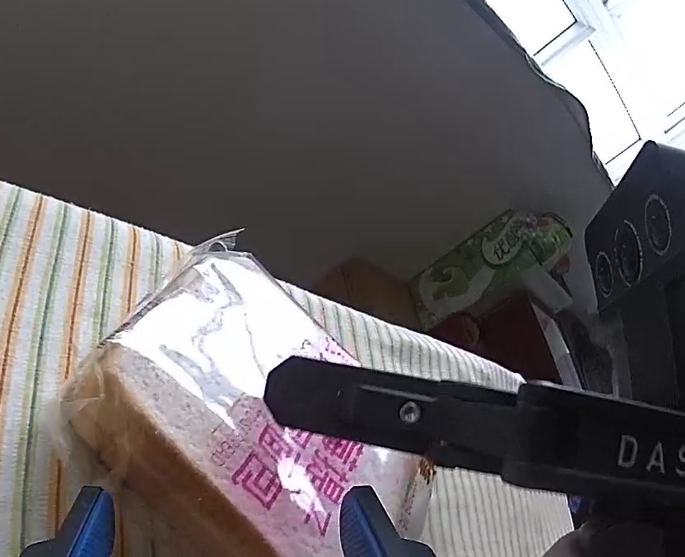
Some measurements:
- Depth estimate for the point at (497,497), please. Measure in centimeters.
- 26 cm
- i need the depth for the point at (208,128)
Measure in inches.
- 22 in
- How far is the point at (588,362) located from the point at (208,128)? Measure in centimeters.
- 89 cm
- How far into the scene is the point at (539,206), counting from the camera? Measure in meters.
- 0.81 m
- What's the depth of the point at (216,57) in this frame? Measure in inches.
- 20 in
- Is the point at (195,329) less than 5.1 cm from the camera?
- no
